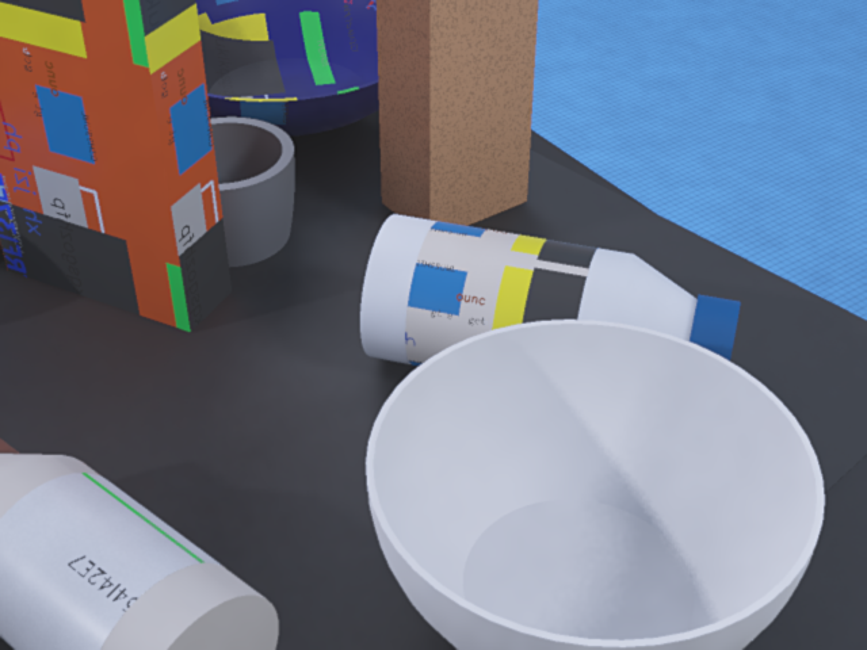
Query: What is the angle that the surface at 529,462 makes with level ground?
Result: 51°
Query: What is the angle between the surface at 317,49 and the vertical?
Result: 61°
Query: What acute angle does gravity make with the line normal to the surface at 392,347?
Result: 75°
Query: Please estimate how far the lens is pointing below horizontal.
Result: 39°
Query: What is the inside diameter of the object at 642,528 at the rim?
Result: 11.0 centimeters
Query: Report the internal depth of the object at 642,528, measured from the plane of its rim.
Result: 4.8 centimeters
